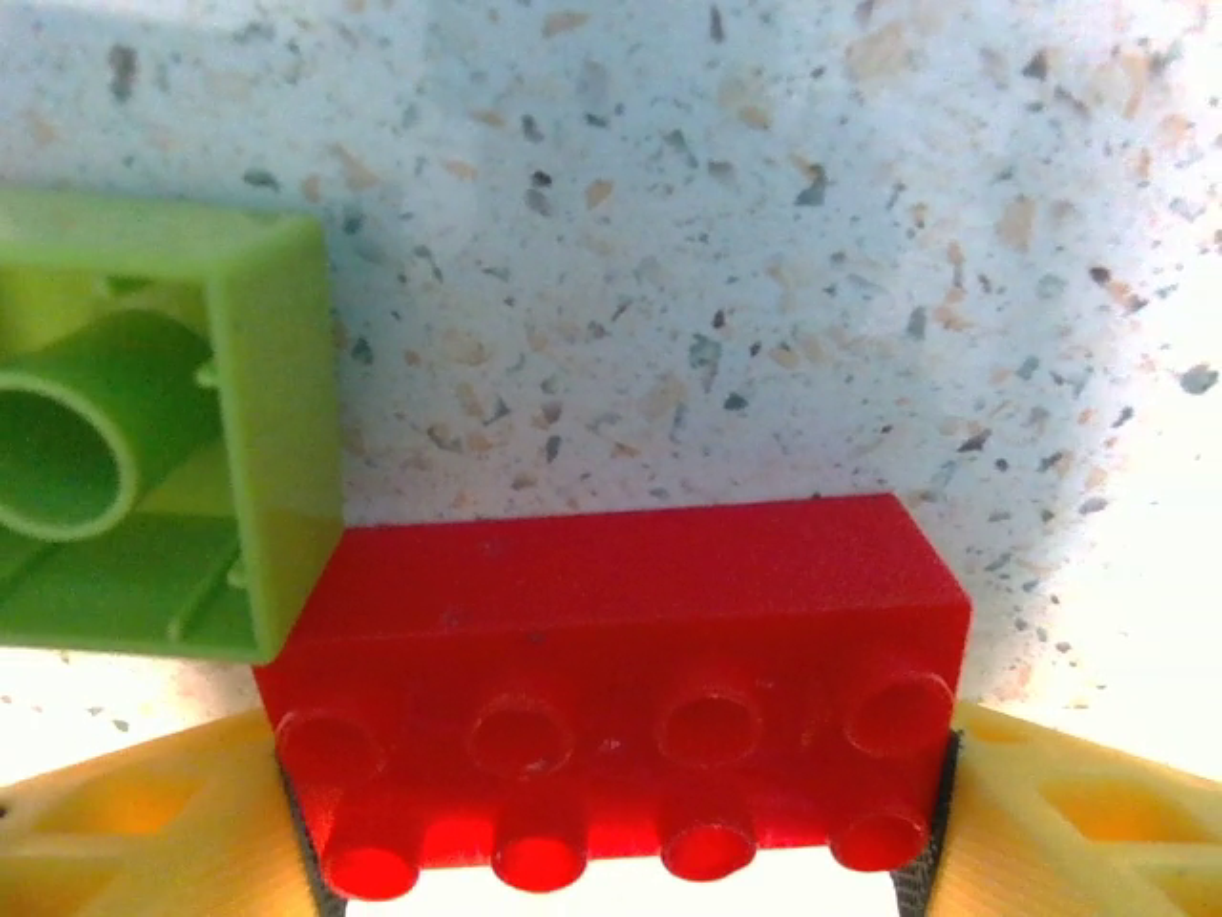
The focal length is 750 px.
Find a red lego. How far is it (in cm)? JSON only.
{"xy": [531, 698], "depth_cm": 6.7}
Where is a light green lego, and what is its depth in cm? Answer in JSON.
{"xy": [172, 501], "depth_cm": 7.2}
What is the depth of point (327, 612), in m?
0.068
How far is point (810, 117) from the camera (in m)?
0.063
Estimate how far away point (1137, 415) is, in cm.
7.7
